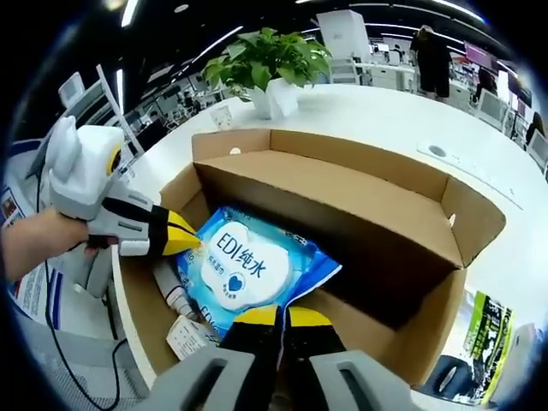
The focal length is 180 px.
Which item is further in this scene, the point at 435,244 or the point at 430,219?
the point at 430,219

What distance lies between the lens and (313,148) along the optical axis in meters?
0.261

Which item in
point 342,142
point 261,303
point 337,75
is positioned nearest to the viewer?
point 261,303

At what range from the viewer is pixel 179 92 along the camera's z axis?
13.203ft

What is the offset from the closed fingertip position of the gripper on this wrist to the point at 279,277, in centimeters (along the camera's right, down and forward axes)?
(-1.3, -1.1, 0.7)

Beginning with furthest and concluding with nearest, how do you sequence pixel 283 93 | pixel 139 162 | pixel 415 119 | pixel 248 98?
pixel 139 162 → pixel 248 98 → pixel 283 93 → pixel 415 119

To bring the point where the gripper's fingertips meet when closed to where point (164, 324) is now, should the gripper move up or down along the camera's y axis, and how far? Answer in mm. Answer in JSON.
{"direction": "down", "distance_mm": 41}

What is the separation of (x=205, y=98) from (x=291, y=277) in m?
5.481

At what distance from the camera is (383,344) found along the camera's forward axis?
107 mm

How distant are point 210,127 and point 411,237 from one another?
85.4 centimetres

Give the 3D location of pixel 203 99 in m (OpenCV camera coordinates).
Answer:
(-2.151, -3.322, 3.830)

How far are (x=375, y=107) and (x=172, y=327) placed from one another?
0.658 m

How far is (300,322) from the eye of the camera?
0.082m

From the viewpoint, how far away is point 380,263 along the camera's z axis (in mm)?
104

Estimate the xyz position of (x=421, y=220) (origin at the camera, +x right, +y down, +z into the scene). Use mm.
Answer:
(102, 0, 103)

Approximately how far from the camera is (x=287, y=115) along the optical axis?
0.500 meters

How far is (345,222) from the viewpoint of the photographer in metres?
0.107

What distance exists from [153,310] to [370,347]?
0.199 meters

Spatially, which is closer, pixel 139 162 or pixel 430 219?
pixel 430 219

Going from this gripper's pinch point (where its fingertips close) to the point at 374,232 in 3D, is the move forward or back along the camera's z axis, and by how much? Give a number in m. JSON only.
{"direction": "back", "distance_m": 0.033}

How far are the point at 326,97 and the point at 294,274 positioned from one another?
0.707 m

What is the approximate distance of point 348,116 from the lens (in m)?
0.400

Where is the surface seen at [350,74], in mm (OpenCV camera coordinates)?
(1112, -2355, 2042)

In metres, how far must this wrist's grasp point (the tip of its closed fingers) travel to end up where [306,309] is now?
0.030

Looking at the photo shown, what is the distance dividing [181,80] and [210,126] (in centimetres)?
583.9

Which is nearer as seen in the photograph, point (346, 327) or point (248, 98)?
point (346, 327)

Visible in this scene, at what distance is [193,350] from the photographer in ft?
0.292
